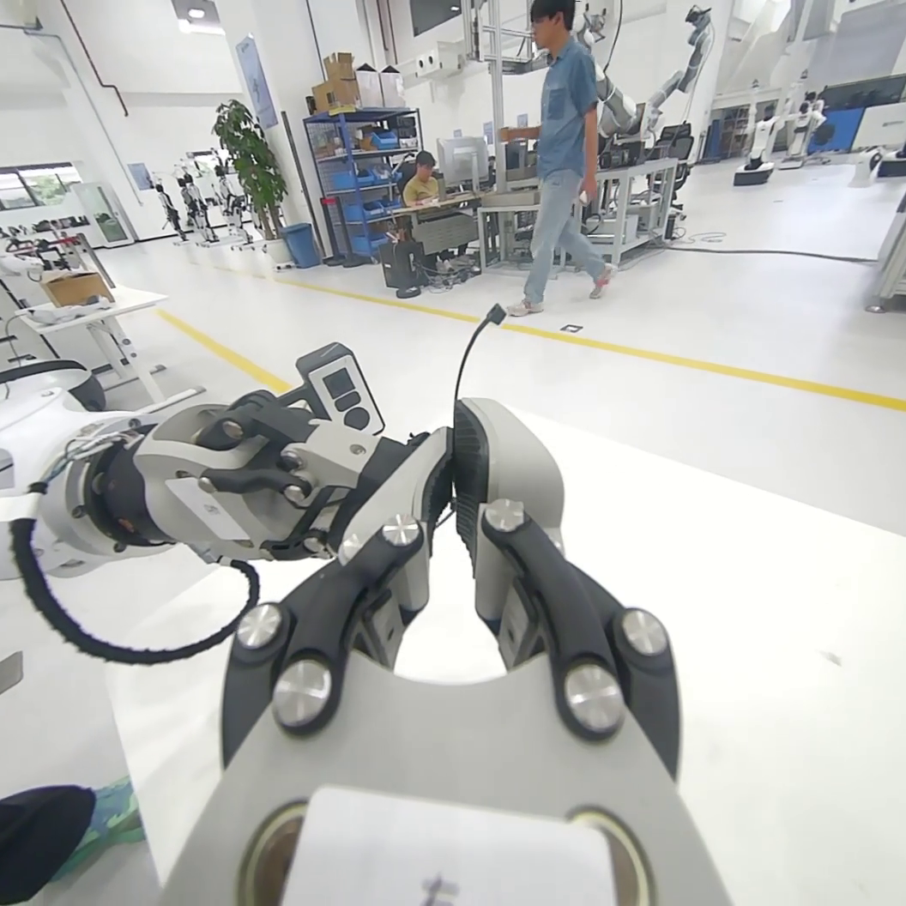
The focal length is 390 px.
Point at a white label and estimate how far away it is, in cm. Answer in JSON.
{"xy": [367, 848], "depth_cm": 4.4}
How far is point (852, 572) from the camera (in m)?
0.36
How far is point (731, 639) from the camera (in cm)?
32.6
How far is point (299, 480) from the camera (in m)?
0.14
